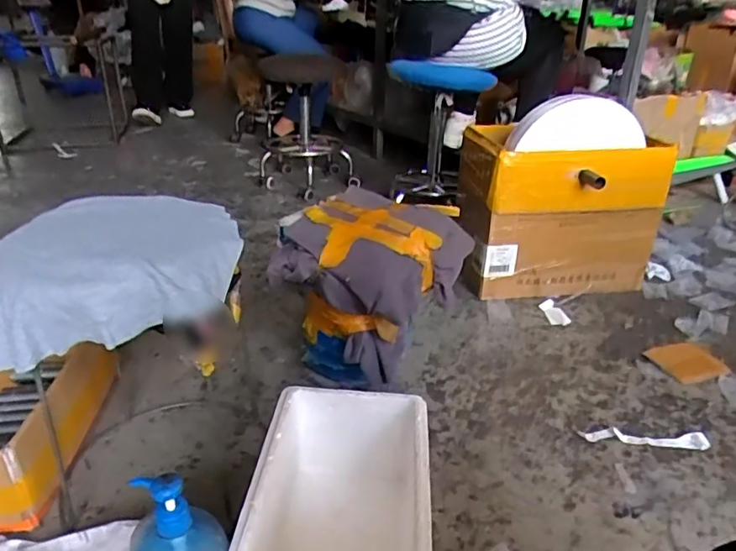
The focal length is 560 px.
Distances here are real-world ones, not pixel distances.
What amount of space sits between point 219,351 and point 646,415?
2.807 ft

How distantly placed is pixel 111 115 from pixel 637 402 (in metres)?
2.206

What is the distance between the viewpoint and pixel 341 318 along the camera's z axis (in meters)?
1.017

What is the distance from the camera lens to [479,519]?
85.7cm

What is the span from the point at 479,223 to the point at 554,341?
32.6 centimetres

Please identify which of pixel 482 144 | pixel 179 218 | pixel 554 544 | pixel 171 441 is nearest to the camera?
pixel 179 218

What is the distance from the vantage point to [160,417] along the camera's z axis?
1017 mm

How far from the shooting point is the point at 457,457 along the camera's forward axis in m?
0.964

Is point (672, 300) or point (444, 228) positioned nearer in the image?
point (444, 228)

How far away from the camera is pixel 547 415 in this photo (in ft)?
3.497

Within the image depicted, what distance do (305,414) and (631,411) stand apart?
0.655m

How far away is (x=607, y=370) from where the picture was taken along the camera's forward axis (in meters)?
1.205

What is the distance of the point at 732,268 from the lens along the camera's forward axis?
5.727 ft

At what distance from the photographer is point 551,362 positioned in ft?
4.000

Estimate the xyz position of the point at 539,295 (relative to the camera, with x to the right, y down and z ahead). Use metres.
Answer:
(0.455, 0.052, 1.489)

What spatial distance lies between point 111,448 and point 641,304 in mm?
1295

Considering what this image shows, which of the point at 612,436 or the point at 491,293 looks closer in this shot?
the point at 612,436

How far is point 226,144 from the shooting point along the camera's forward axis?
246.0 centimetres

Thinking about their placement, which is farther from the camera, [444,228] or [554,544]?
[444,228]

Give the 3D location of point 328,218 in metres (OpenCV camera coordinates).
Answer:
(-0.072, -0.102, 1.014)

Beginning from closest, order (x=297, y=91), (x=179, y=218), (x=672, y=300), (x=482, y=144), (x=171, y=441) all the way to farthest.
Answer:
1. (x=179, y=218)
2. (x=171, y=441)
3. (x=482, y=144)
4. (x=672, y=300)
5. (x=297, y=91)

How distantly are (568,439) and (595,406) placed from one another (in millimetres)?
131

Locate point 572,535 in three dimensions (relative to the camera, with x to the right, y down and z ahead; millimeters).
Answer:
(302, 384, 830)
